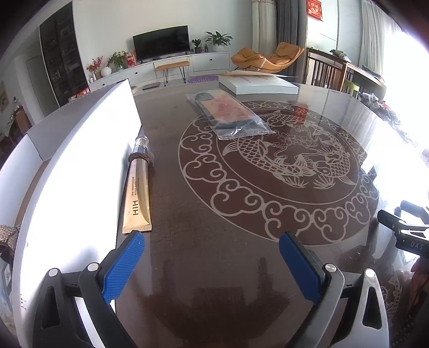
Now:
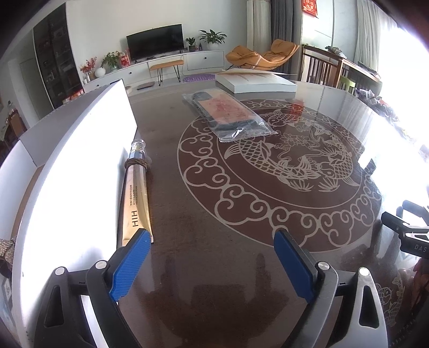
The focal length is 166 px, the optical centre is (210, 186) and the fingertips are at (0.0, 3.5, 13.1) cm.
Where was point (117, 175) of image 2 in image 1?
[121, 168]
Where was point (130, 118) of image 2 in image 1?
[135, 116]
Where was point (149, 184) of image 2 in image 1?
[151, 177]
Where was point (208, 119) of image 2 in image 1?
[209, 118]
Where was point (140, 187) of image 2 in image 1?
[142, 179]
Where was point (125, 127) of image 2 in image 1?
[130, 124]
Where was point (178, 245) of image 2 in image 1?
[174, 232]
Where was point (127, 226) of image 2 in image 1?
[128, 214]
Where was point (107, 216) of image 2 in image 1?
[109, 204]
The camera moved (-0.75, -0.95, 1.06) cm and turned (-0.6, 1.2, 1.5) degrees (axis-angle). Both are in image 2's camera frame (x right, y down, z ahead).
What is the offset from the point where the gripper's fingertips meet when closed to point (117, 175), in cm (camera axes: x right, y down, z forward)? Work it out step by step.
Match in image 1: (121, 168)
Lens distortion: too large to triangulate
Depth ≈ 18.1 cm
Right of the camera ≈ -11.4 cm
Down from the camera ≈ -1.3 cm
From the fingertips = (right, down, depth) − fingertips = (-11.4, -1.3, 18.1) − (0.0, 3.5, 13.1) = (-11.4, -4.8, 5.0) cm
If I closed now, would that point be between the fingertips? no
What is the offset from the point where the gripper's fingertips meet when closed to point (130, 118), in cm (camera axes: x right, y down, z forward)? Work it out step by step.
Match in image 1: (135, 116)
Lens distortion: too large to triangulate
Depth ≈ 25.0 cm
Right of the camera ≈ -13.9 cm
Down from the camera ≈ -11.8 cm
From the fingertips = (right, down, depth) − fingertips = (-13.9, -11.8, 25.0) − (0.0, 3.5, 13.1) = (-13.9, -15.3, 11.9) cm
If I closed now, would that point be between the fingertips? no
